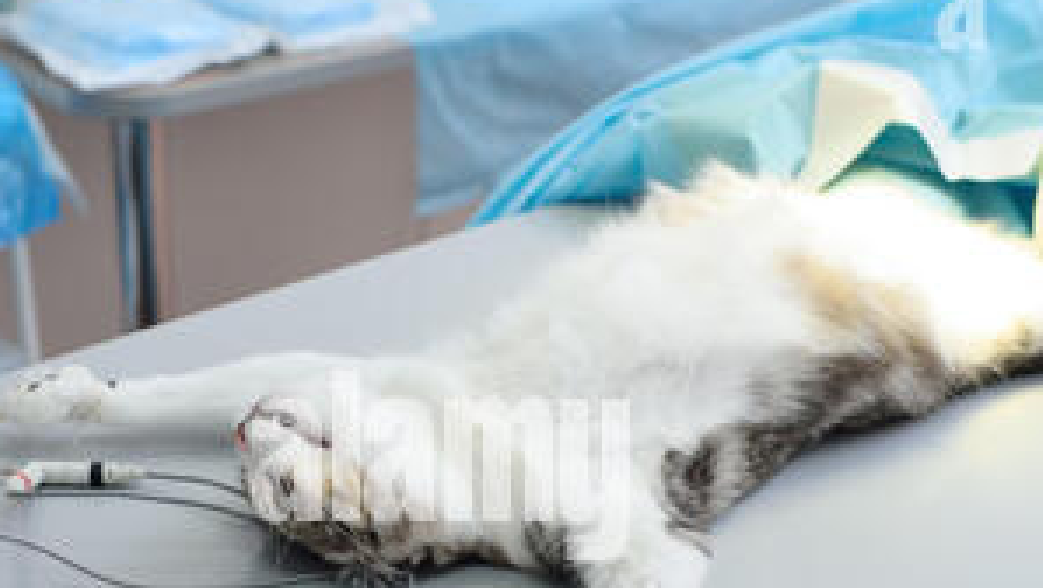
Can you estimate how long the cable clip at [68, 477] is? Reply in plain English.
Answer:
Taking its longest dimension, the cable clip at [68, 477] measures about 6.6 centimeters.
